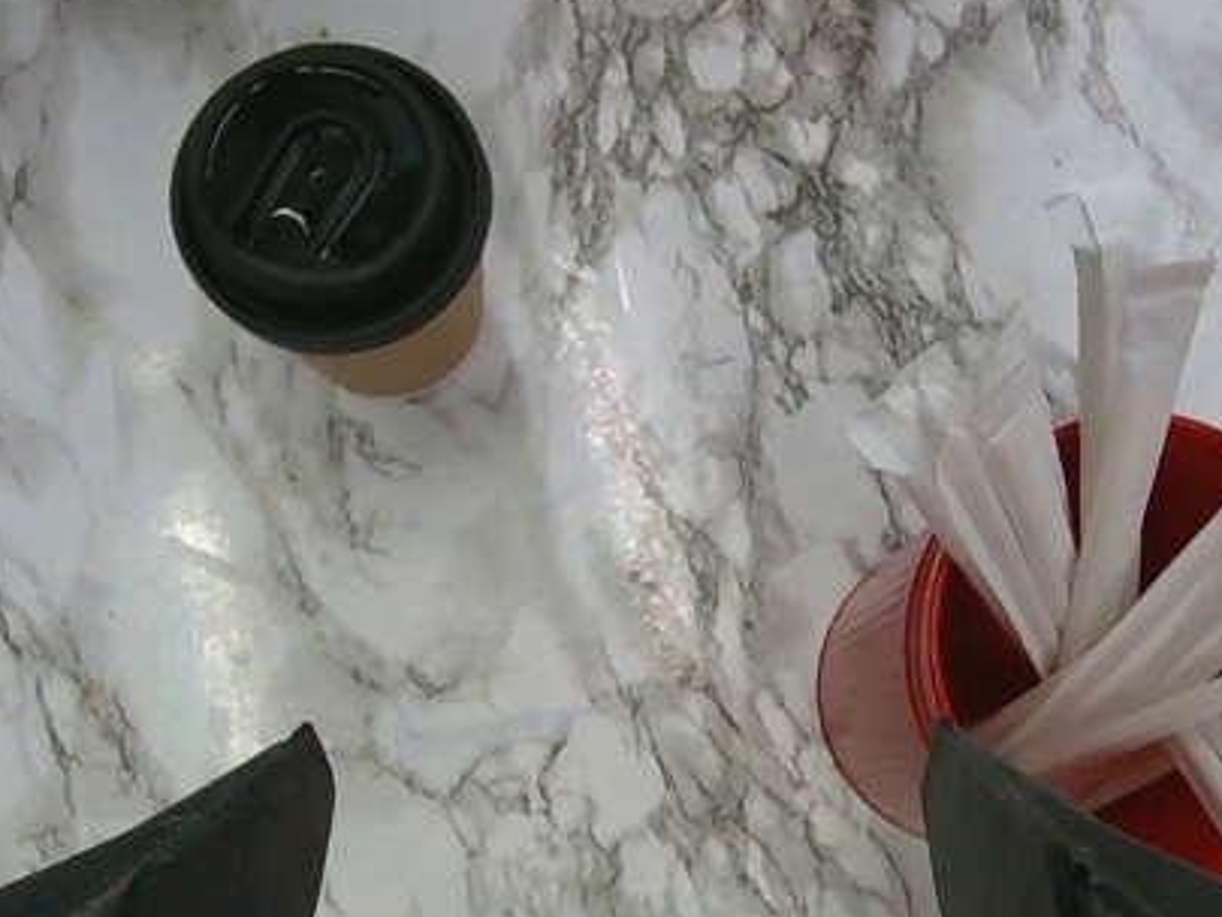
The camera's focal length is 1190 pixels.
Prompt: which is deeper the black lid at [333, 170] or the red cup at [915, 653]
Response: the black lid

